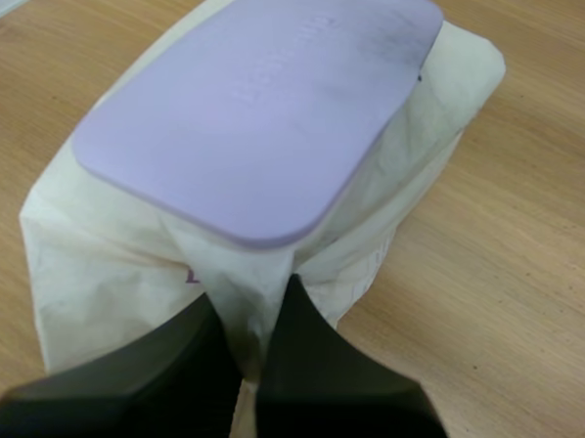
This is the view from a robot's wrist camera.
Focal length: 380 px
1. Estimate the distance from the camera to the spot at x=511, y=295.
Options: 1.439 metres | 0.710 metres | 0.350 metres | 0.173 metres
0.173 metres
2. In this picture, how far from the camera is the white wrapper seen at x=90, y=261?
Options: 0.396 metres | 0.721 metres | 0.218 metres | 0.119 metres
0.119 metres
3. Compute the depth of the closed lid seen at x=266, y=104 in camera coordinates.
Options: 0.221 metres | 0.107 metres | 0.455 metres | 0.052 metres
0.107 metres
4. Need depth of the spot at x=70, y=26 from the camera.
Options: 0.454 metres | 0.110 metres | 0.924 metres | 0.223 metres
0.223 metres
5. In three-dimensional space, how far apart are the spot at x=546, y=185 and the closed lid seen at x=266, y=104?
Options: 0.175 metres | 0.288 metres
0.175 metres
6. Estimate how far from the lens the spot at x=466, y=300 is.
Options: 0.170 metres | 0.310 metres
0.170 metres
